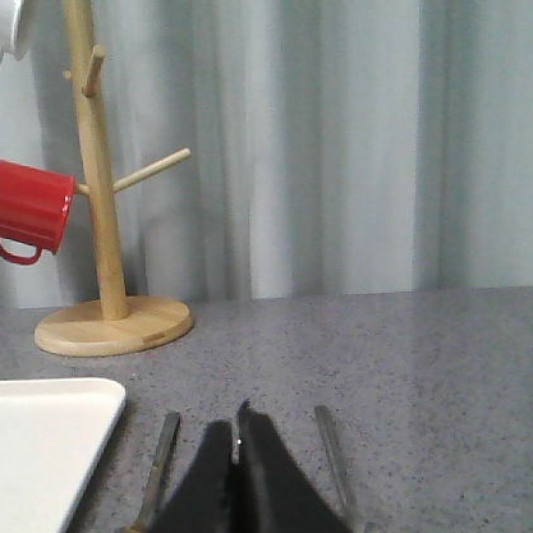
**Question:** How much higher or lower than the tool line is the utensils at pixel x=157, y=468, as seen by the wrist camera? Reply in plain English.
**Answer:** A correction of 148 millimeters down.

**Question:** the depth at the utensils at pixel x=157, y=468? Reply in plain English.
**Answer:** The utensils at pixel x=157, y=468 sits about 357 millimeters away.

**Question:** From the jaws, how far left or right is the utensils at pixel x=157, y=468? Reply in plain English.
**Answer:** Something like 45 millimeters left.

